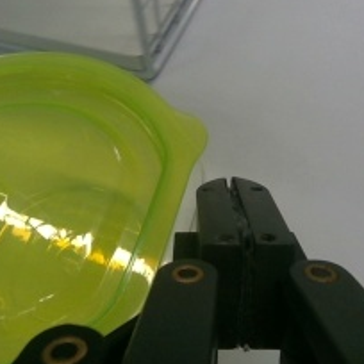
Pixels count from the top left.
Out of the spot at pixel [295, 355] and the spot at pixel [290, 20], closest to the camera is the spot at pixel [295, 355].
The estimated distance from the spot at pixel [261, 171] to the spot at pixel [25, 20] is 15.5 cm.
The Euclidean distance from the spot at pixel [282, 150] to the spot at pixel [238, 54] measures 6.7 cm.
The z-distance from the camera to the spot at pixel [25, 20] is 21.9 cm.
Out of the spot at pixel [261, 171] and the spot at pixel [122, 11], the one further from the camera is the spot at pixel [122, 11].
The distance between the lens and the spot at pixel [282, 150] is 18.0 cm.
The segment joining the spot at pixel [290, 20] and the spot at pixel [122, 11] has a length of 9.6 cm.
